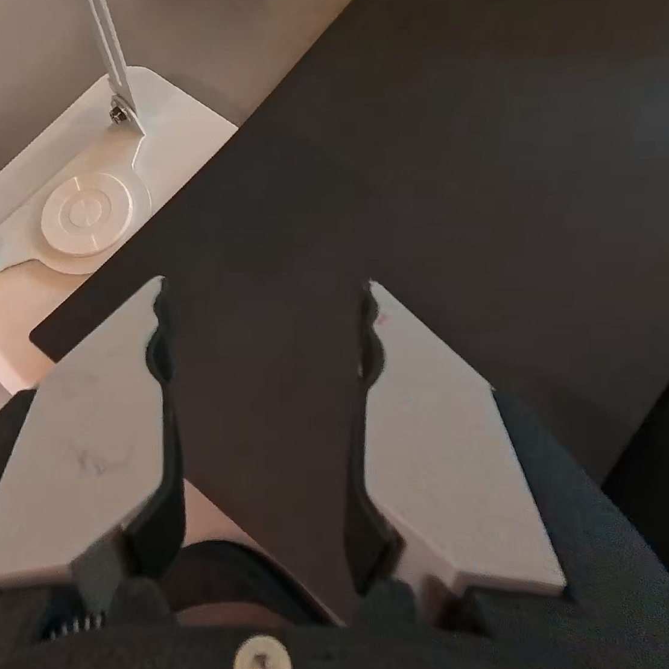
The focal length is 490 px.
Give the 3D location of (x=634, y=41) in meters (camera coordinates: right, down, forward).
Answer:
(0.180, -0.181, 0.327)

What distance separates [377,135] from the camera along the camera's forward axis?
1.040 feet

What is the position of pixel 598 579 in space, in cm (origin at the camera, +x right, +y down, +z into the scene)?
(3.3, 3.1, 6.8)

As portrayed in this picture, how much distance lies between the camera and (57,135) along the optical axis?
12.75 inches

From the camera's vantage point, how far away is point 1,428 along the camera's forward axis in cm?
7.6

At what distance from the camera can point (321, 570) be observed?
0.787 feet

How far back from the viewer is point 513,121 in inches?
12.40

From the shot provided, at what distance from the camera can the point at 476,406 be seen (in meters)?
0.09

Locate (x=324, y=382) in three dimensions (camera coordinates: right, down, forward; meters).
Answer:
(-0.008, 0.026, 0.267)

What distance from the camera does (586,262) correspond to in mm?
283

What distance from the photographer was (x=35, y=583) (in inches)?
2.24

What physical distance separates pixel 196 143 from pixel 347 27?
0.14 m

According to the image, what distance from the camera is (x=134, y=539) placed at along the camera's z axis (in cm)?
6.4
